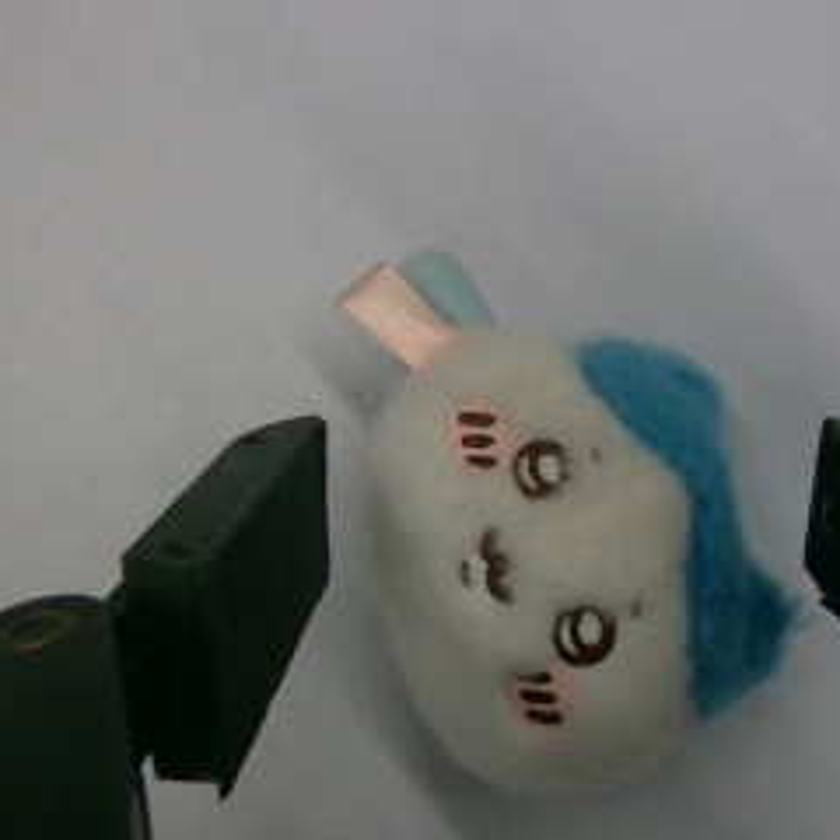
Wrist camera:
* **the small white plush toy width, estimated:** 2 in.
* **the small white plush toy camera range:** 4 in.
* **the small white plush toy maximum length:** 3 in.
